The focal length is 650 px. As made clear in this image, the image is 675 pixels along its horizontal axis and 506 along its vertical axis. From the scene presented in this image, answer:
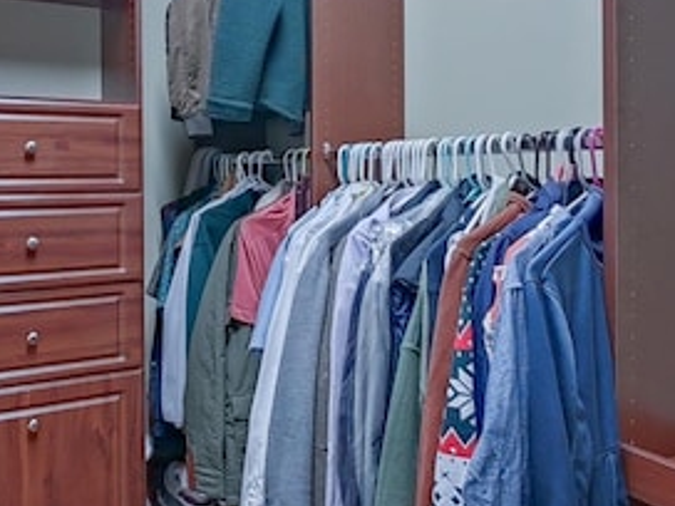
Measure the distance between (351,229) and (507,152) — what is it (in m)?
0.31

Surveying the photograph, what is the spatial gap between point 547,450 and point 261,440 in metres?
0.52

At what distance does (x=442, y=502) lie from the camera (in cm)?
96

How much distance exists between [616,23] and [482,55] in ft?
1.68

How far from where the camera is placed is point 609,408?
3.23ft

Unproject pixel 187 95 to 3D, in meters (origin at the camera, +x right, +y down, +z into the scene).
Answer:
(-0.41, -0.42, 1.65)

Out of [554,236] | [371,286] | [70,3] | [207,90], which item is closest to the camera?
[554,236]

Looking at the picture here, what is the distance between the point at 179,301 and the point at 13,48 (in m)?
0.93

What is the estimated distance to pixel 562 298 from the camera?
944mm

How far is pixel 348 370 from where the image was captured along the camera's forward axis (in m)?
1.19

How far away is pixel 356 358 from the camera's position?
118 centimetres

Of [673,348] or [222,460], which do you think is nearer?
[673,348]

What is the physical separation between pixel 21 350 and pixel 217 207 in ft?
1.98

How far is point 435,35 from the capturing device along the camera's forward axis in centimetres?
152

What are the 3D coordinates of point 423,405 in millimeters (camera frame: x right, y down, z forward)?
(116, 221, 1051)

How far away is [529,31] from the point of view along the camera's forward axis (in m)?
1.32

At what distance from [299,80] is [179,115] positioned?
0.41 meters

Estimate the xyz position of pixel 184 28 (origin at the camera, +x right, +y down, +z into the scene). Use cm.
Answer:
(-42, -61, 166)

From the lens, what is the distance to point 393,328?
1148mm

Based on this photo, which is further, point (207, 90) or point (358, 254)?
point (207, 90)

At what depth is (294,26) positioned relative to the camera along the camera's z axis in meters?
1.49

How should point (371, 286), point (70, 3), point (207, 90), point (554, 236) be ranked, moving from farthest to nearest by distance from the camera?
point (70, 3) > point (207, 90) > point (371, 286) > point (554, 236)
